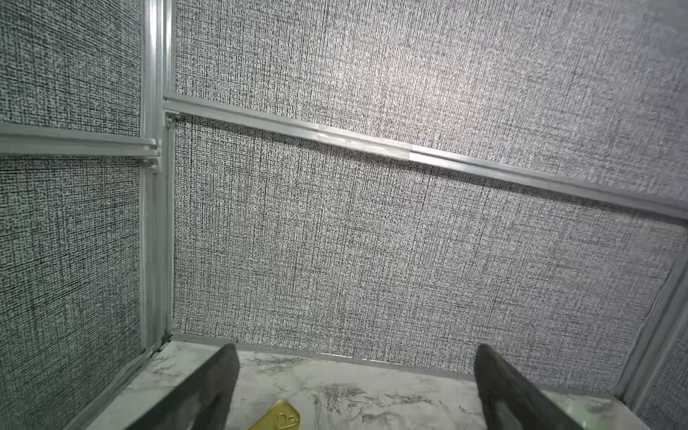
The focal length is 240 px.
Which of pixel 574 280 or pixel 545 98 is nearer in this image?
pixel 545 98

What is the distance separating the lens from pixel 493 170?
489 millimetres

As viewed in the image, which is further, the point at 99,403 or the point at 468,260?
the point at 468,260

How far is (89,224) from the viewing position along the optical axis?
0.39m

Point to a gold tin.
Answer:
(279, 416)

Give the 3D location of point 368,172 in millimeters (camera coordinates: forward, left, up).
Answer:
(506, -36, 93)

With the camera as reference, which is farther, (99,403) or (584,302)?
(584,302)

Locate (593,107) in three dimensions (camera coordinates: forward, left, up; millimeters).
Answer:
(487, -491, 214)

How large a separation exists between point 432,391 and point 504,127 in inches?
21.61

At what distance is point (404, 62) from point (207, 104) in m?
0.38

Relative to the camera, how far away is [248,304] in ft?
1.83

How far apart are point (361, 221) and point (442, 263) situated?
211 mm

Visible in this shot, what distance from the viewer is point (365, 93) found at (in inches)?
18.74

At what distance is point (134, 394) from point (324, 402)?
32.0 centimetres

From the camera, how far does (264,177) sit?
50.3cm

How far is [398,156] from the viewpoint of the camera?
0.48m

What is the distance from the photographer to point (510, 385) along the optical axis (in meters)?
0.07

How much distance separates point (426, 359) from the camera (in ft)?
1.97
